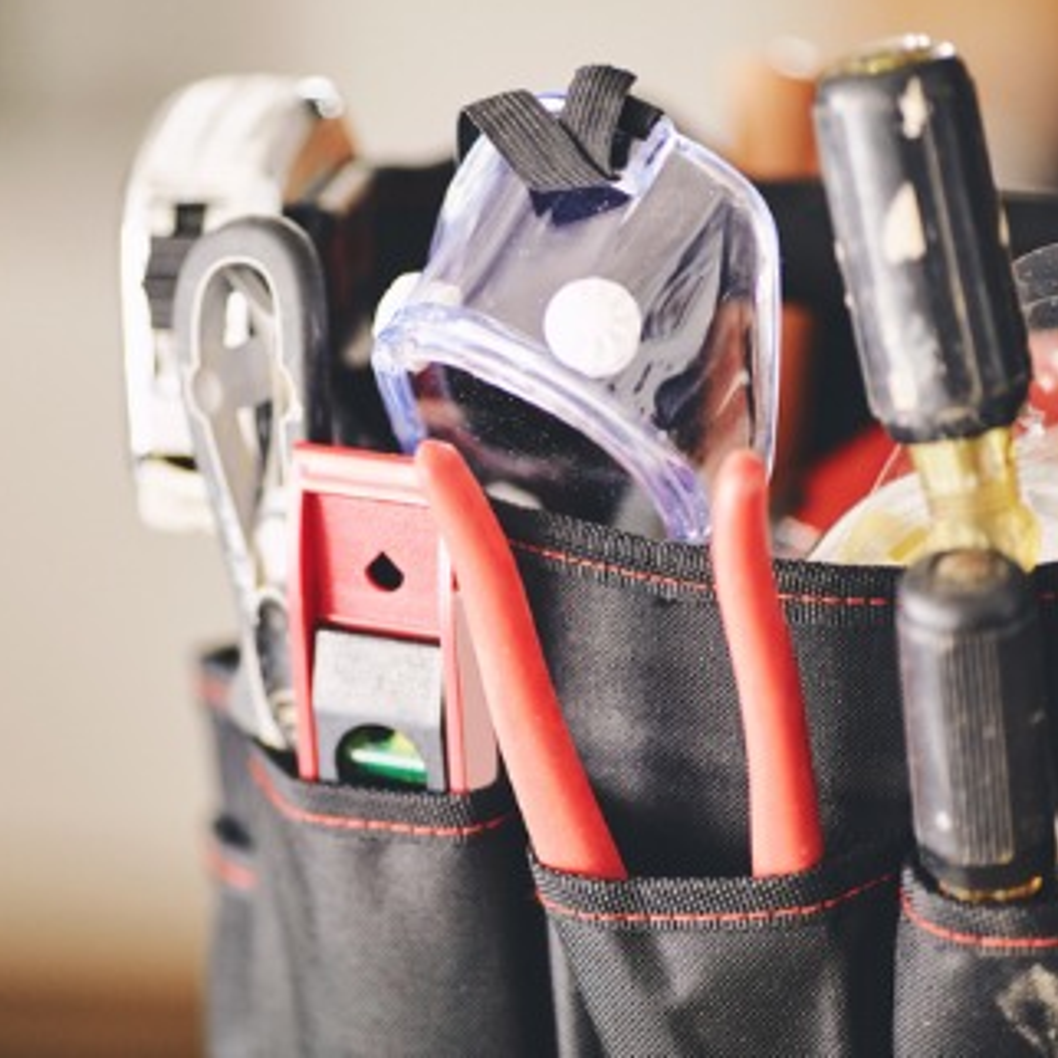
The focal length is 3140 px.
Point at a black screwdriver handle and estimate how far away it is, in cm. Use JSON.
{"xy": [921, 241], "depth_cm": 67.6}
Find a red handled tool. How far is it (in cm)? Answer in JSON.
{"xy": [517, 675], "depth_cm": 74.3}
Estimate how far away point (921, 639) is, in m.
0.684
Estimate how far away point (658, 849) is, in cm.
78.7
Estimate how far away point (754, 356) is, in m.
0.810
